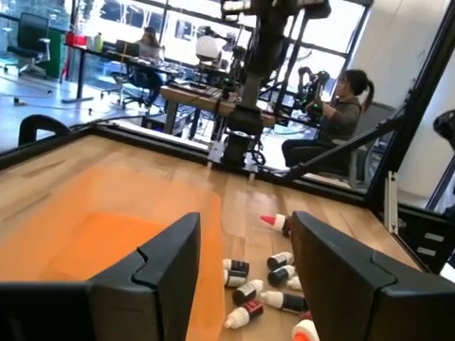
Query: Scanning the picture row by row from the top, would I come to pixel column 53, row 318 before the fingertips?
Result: No.
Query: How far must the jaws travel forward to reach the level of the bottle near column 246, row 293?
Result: Estimated 17.7 cm.
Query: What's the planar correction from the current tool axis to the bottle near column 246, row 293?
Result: Go 1.9 cm right and 18.5 cm down.
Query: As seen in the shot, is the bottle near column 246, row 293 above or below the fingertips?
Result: In the shot, the bottle near column 246, row 293 is below the fingertips.
